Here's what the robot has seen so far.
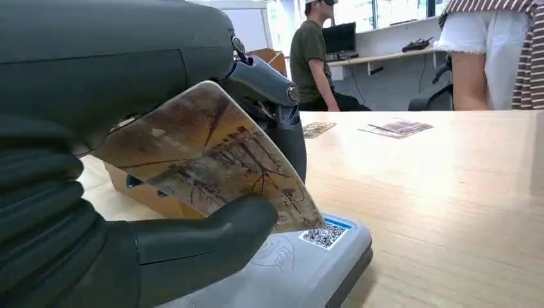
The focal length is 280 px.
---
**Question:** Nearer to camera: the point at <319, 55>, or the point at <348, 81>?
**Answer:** The nearer to the camera, of the point at <319, 55> and the point at <348, 81>, is the point at <319, 55>.

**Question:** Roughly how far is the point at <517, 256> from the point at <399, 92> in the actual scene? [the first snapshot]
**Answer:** The point at <517, 256> and the point at <399, 92> are 2.33 m apart.

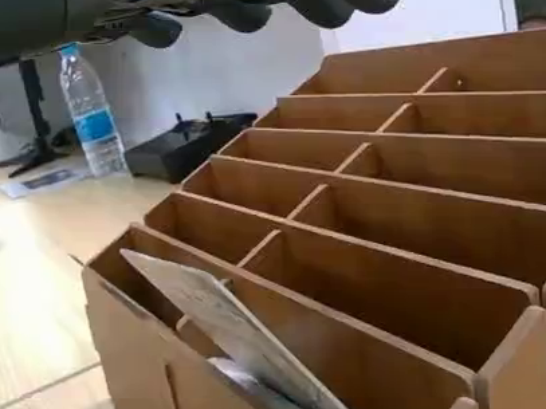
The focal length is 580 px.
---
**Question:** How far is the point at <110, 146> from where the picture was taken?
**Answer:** The distance between the camera and the point at <110, 146> comes out to 0.92 m.

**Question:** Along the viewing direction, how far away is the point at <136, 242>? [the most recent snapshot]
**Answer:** The point at <136, 242> is at a depth of 0.27 m.

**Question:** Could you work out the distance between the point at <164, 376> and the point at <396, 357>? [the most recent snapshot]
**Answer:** The point at <396, 357> lies at a distance from the point at <164, 376> of about 0.09 m.

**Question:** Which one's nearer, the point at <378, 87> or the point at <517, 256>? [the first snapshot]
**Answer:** Between the point at <517, 256> and the point at <378, 87>, the nearer to the camera turns out to be the point at <517, 256>.

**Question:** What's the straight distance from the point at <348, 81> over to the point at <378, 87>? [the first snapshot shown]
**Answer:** Going straight from the point at <348, 81> to the point at <378, 87> covers 0.26 m.

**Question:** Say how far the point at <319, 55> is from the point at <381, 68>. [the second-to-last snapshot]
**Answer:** The distance of the point at <319, 55> from the point at <381, 68> is about 0.75 m.

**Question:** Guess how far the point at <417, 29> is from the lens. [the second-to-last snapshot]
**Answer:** The depth at the point at <417, 29> is 2.08 m.

